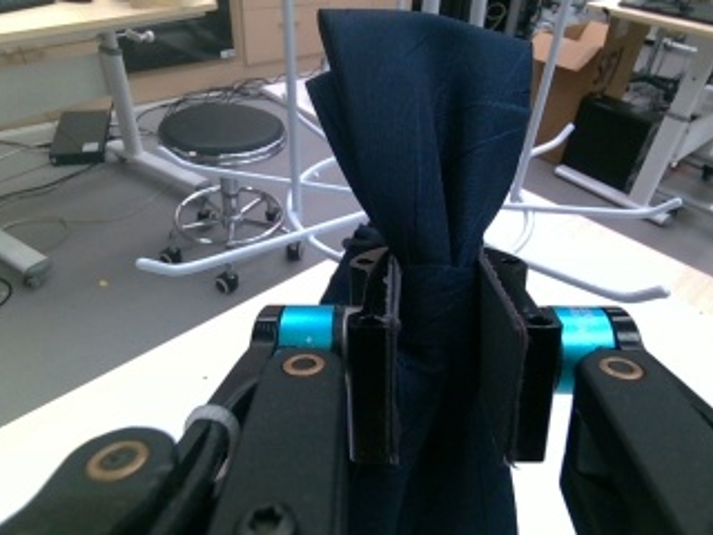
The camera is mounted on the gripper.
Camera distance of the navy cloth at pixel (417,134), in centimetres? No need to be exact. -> Around 9 centimetres.
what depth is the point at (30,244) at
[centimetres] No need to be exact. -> 151 centimetres, roughly.
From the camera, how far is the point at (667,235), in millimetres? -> The camera is 1732 millimetres from the point at (667,235).
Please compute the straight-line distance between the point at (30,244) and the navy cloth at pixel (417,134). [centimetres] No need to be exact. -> Straight line: 173 centimetres.
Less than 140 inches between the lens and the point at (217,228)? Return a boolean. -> True
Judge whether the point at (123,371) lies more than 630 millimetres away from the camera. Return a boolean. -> False
